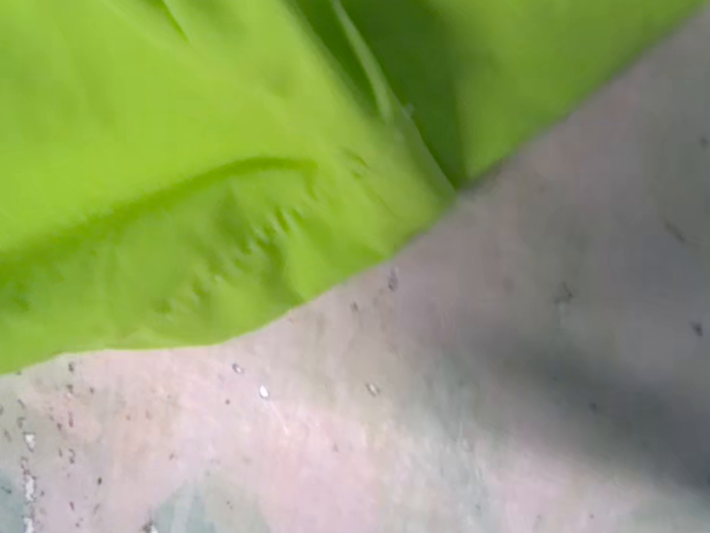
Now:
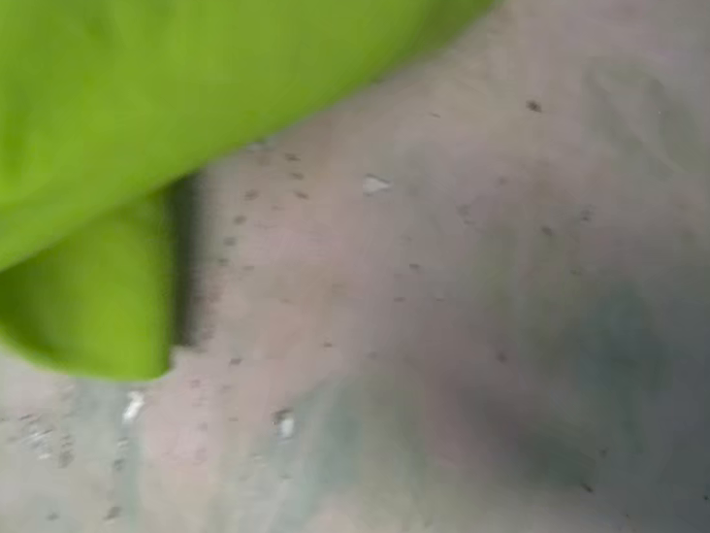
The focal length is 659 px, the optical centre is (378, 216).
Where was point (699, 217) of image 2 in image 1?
[516, 264]
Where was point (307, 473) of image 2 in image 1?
out of view
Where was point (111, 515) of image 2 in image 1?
out of view
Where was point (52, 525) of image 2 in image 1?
out of view
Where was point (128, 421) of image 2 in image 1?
out of view
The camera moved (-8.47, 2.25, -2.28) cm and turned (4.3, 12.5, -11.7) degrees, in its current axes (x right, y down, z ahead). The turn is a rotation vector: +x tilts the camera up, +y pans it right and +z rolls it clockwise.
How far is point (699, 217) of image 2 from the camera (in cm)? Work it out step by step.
Same point in image 1: (516, 264)
Lens distortion: small
Corrected for the turn = (516, 264) rotated by (-4.3, -12.5, 11.7) degrees = (354, 325)
Disparity in x = 354 - 699 = -345 px
Pixels from centre = 354 - 378 = -24 px
Depth = (focal length × move right - pixels from centre × move ahead) / disparity = (659 × (-8.47) - (-24) × (-2.28)) / (-345) = (-5581.73 - 54.72) / (-345) = -5636.45 / (-345) = 16.3 cm
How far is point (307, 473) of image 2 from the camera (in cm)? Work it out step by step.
Same point in image 1: out of view, so can't triangulate
Depth ≈ 16.9 cm
